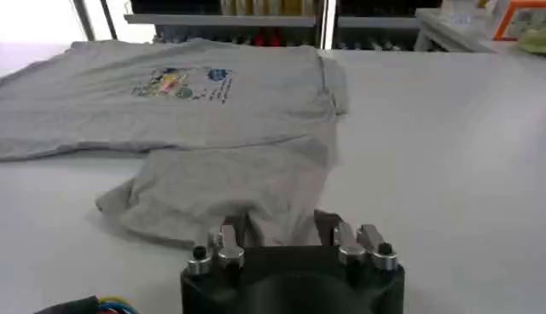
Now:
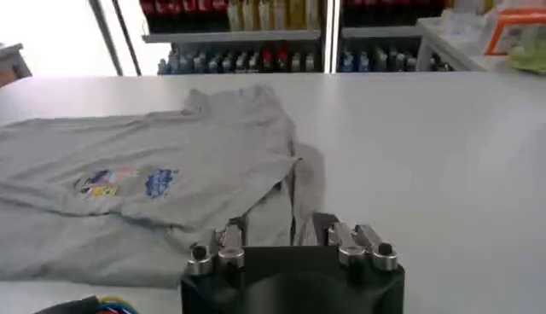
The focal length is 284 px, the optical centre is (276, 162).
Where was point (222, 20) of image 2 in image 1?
[212, 4]
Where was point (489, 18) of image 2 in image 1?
[497, 2]
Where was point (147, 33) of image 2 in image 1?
[130, 12]
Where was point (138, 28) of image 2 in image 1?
[121, 9]
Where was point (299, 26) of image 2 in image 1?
[294, 13]
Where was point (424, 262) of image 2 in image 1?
[486, 237]
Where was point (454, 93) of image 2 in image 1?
[471, 71]
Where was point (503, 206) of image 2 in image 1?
out of view
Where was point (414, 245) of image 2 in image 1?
[469, 218]
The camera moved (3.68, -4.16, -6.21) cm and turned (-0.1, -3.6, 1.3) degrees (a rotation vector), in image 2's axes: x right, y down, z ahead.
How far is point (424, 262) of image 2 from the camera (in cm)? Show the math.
Same point in image 1: (486, 237)
Lens distortion: small
With the camera's turn undone = (486, 237) rotated by (0.1, 3.6, -1.3) degrees = (517, 235)
Parallax in x = 517 - 424 = 93 px
Pixels from centre = 517 - 276 = 241 px
Depth = (focal length * move right - pixels from centre * move ahead) / parallax = (284 * 3.68 - 241 * (-6.21)) / 93 = (1045.12 - (-1496.61)) / 93 = 2541.73 / 93 = 27.3 cm
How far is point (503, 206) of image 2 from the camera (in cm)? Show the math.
Same point in image 1: out of view, so can't triangulate
Depth by eye: about 32.0 cm
